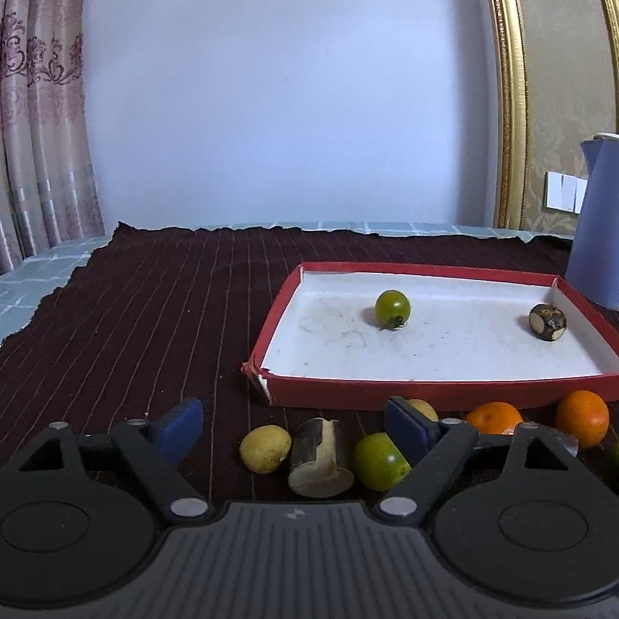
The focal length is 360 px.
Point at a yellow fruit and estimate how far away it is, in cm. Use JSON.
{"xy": [265, 449], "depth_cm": 18.4}
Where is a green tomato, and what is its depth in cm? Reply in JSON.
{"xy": [380, 461], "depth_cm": 16.9}
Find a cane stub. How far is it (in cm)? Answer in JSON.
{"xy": [320, 457], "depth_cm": 16.9}
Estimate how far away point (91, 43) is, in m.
0.77
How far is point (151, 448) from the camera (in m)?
0.08
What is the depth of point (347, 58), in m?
0.71
